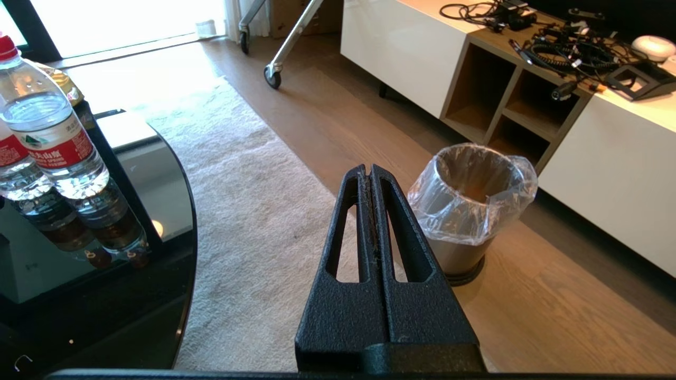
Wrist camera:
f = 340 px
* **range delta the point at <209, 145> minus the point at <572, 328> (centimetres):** 37.9
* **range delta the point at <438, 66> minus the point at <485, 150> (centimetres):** 33.3
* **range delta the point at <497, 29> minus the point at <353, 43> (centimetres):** -43.6
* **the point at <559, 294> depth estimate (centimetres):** 89.9
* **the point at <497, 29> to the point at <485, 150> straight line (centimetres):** 45.9
